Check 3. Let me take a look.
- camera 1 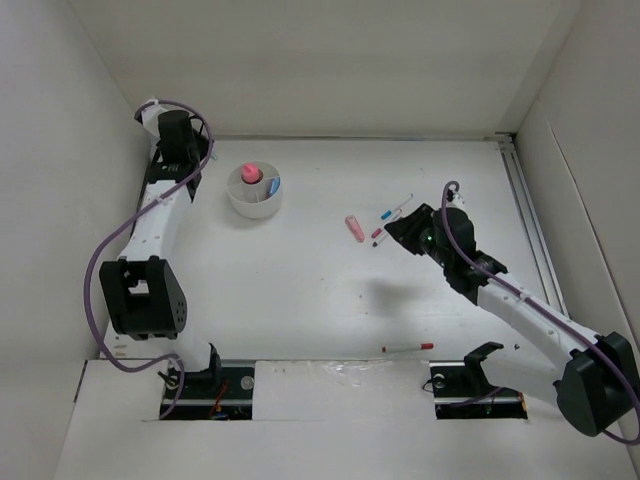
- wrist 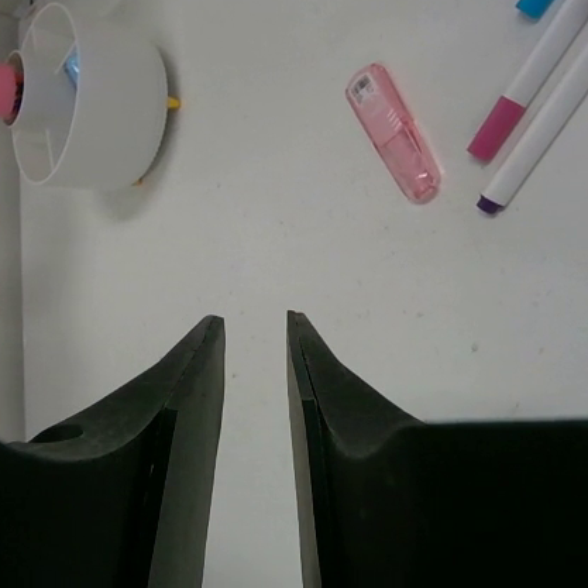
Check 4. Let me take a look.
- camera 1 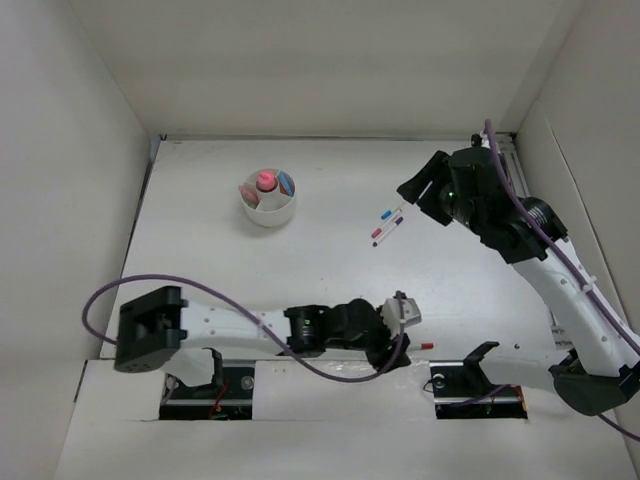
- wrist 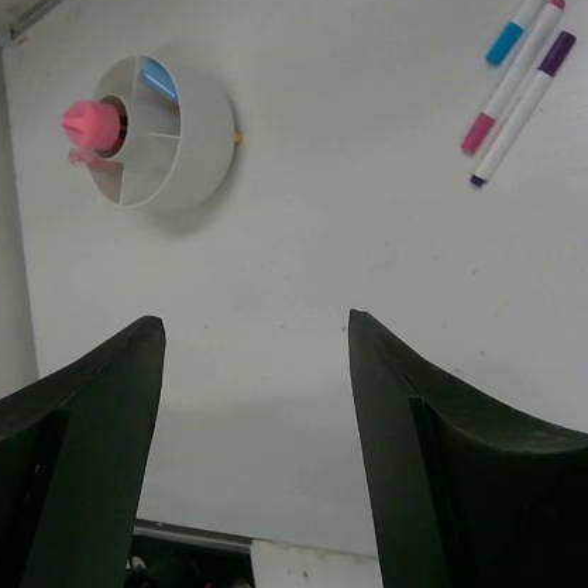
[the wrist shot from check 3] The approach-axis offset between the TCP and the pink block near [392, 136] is 16 centimeters.
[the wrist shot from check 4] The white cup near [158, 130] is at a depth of 53 centimeters.
